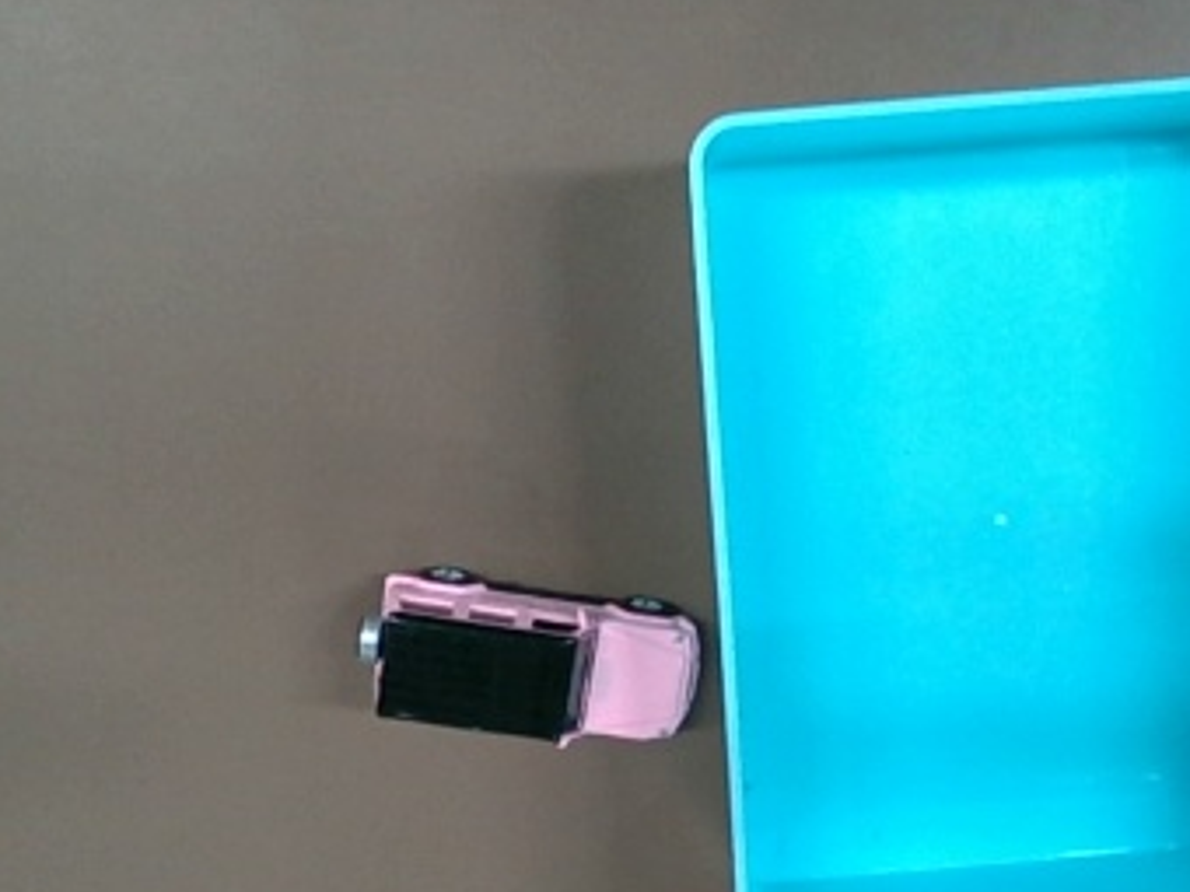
Please work out how wide the pink jeep toy at [474, 652] is. [millimeters] 55 mm
Length of the pink jeep toy at [474, 652] (millimeters)? 129 mm
What distance is the turquoise bin at [1079, 365] from the camera at (millimeters)? 529 mm
